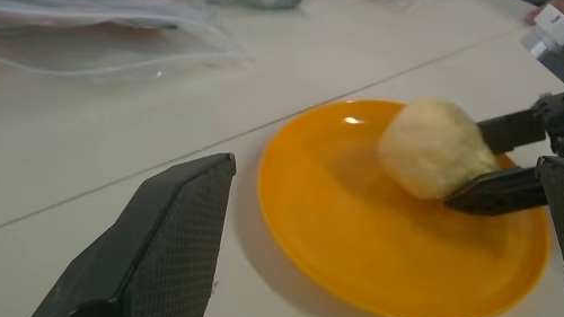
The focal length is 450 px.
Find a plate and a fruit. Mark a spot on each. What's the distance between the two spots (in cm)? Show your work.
Plate: pixel (346, 232), depth ≈ 28.1 cm
Fruit: pixel (434, 147), depth ≈ 29.7 cm
Gap across the image ≈ 7.9 cm
Depth gap = 29.7 − 28.1 = 1.6 cm
Total distance = √(gap across the image² + depth gap²) = √(7.9² + 1.6²) = 8.1 cm
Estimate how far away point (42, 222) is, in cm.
25.6
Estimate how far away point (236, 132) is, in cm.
34.9
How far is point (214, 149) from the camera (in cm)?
32.9
